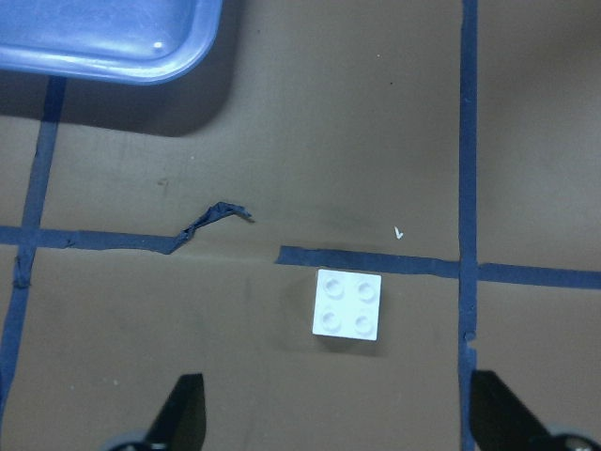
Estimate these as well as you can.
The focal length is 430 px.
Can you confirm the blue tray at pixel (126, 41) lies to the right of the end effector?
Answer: No
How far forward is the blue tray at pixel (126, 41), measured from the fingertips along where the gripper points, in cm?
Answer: 11
